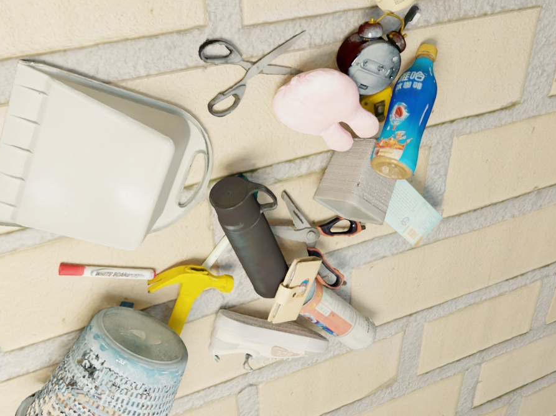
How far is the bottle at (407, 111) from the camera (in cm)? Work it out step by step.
Edges: (428, 43), (388, 178)
Real size parallel to the image plane ~ 20.9 cm
Apparent size = sqrt((428 - 388)**2 + (178 - 43)**2) = 141 px
Focal length ~ 570 px
Distance from the camera = focal length * real size / apparent size = 570 * 20.9 / 141 = 84.5 cm
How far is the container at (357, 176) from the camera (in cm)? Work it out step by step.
Edges: (374, 139), (340, 216)
Real size parallel to the image plane ~ 13.3 cm
Apparent size = sqrt((374 - 340)**2 + (216 - 139)**2) = 84 px
Distance from the camera = focal length * real size / apparent size = 570 * 13.3 / 84 = 90.2 cm
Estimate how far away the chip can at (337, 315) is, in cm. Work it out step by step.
Edges: (309, 297), (373, 341)
Real size parallel to the image plane ~ 14.4 cm
Apparent size = sqrt((373 - 309)**2 + (341 - 297)**2) = 78 px
Distance from the camera = focal length * real size / apparent size = 570 * 14.4 / 78 = 105.2 cm
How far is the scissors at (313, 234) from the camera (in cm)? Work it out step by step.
Edges: (281, 194), (364, 229)
Real size parallel to the image plane ~ 15.2 cm
Apparent size = sqrt((364 - 281)**2 + (229 - 194)**2) = 90 px
Distance from the camera = focal length * real size / apparent size = 570 * 15.2 / 90 = 96.3 cm
